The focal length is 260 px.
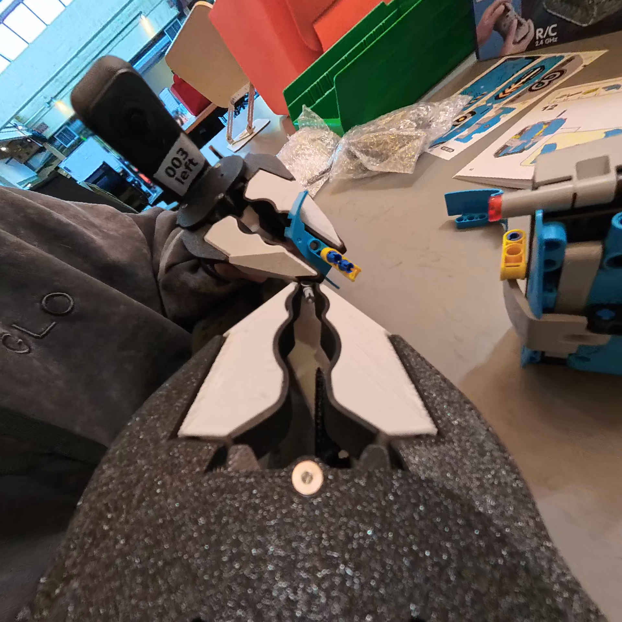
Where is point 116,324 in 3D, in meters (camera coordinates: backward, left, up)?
(-0.282, 0.210, -0.014)

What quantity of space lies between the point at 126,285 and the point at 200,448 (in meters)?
0.320

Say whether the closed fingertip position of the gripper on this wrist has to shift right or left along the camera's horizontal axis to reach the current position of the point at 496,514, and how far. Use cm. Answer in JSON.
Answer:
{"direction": "right", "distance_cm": 3.6}

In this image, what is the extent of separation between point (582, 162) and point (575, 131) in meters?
0.216

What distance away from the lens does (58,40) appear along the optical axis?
4.028 m

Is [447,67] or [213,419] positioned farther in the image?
[447,67]

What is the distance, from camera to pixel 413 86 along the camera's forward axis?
39.7 centimetres

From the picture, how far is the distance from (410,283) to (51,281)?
0.334 m

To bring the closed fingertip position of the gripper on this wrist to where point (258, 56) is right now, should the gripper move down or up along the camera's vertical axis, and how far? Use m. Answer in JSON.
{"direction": "up", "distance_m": 0.587}

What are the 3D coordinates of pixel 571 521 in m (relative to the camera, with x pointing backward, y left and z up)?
(-0.110, -0.110, -0.089)

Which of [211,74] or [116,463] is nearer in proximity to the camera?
[116,463]

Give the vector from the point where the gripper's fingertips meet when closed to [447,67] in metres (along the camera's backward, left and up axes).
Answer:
(-0.251, -0.212, 0.361)

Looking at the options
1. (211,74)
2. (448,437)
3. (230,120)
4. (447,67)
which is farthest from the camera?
(230,120)

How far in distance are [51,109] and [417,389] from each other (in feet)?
23.345

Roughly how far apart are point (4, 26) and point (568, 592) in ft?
23.361

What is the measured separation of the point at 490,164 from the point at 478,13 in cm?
26.4

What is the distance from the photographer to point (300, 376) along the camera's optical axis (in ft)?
0.743

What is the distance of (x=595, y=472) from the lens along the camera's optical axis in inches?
4.50

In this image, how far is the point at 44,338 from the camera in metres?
0.232

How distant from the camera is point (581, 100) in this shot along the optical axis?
0.754 ft

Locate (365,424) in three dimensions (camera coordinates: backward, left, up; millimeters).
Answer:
(-65, -14, -29)

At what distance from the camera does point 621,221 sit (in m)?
0.070

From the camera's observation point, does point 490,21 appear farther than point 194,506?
Yes

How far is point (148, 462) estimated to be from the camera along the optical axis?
0.190ft

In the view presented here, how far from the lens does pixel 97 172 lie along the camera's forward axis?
3.362m

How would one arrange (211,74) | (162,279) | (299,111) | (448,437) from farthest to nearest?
1. (211,74)
2. (299,111)
3. (162,279)
4. (448,437)

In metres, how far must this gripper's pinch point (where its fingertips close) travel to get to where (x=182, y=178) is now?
0.153
